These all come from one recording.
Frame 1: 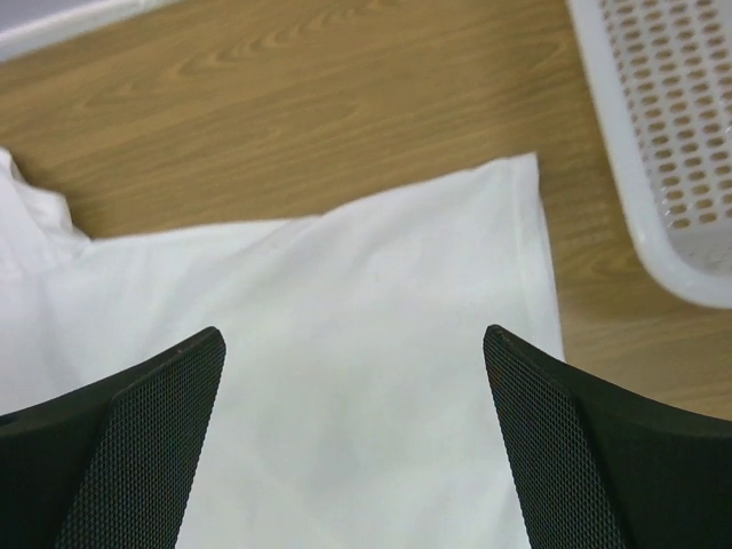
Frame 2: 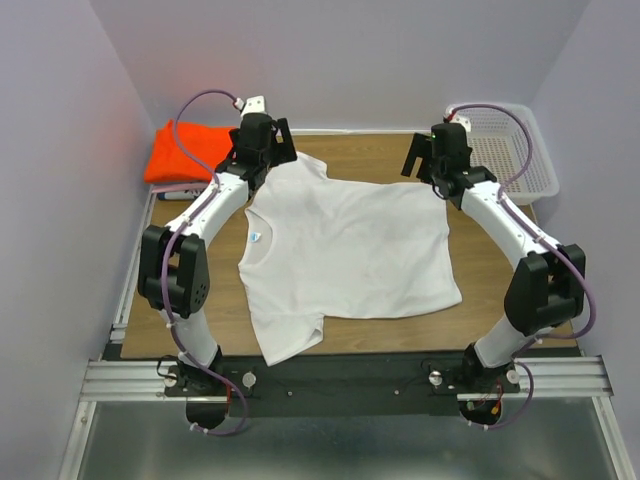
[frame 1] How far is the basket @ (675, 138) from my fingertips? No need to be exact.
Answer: 0.28 m
